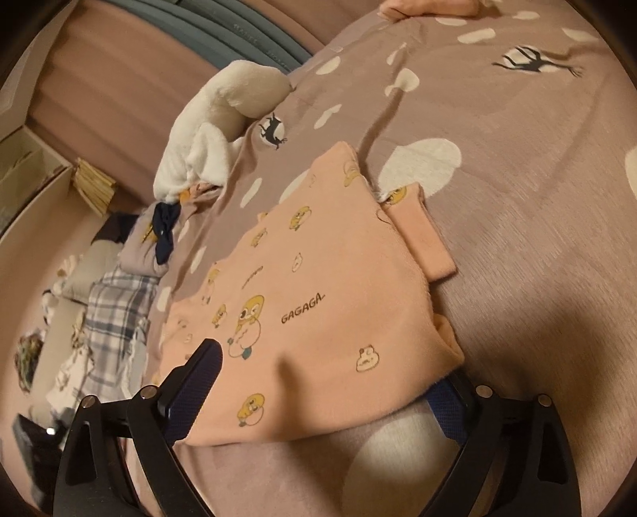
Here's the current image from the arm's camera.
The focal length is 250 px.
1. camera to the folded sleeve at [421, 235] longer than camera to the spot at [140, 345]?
no
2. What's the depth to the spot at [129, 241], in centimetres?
79.5 cm
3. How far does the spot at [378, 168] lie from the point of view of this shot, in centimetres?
17.9 cm
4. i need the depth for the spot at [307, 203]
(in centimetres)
19.3 cm
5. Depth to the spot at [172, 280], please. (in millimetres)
525 mm
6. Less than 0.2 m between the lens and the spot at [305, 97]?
no
